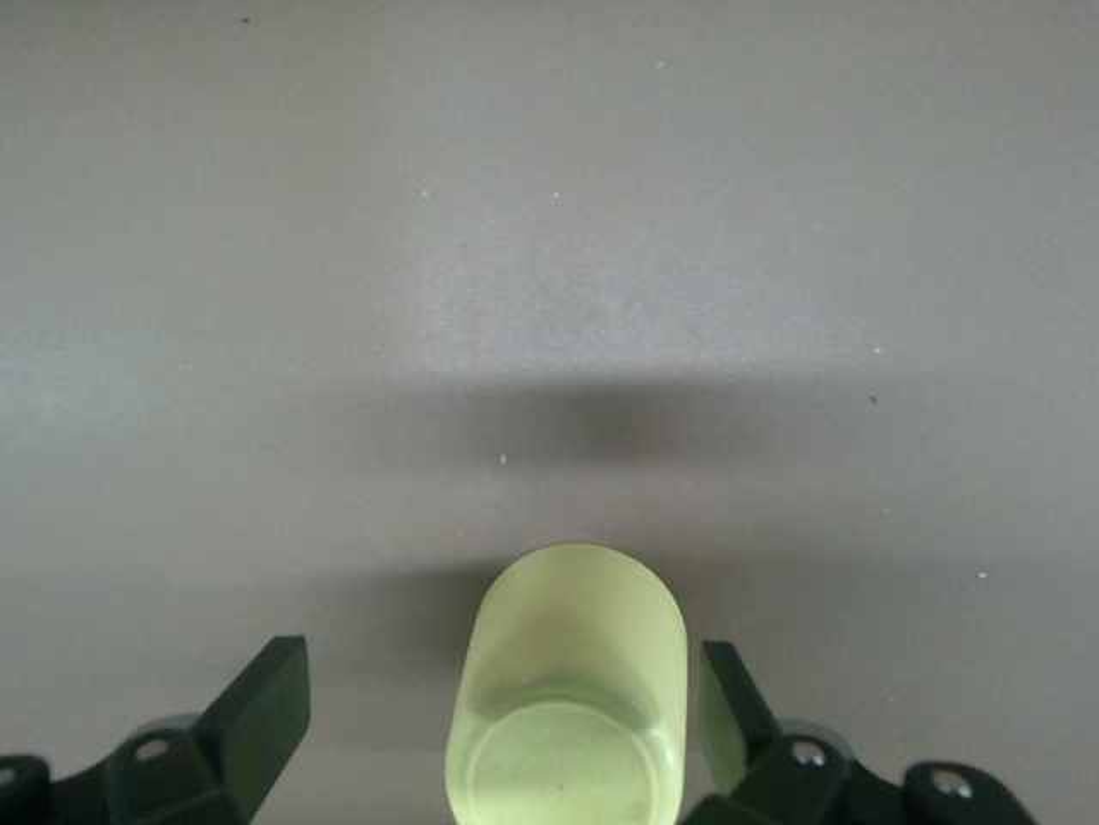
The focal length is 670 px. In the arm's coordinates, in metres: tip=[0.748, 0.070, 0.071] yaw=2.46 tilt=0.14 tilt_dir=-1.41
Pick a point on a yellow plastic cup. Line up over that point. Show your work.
Yellow plastic cup: at (570, 708)
Going straight down, the gripper lands at: (510, 657)
Error right in the image ≈ 0.016 m
Error up in the image ≈ -0.005 m
Image right, in the arm's axes = (cos(yaw), sin(yaw)) = (cos(2.46), sin(2.46)) = (-0.777, 0.630)
Image up, in the arm's axes = (-sin(yaw), cos(yaw)) = (-0.630, -0.777)
Move = error right * image right + error up * image up = 0.016 * (-0.777, 0.630) + (-0.005) * (-0.630, -0.777) = (-0.009, 0.014) m
New position = tip + move = (0.748, 0.070) + (-0.009, 0.014) = (0.739, 0.084) m
Length of the move = sqrt((-0.009)^2 + 0.014^2) = 0.017 m
Lined up to begin with (within 0.02 m)? 0.017 < 0.02, so yes
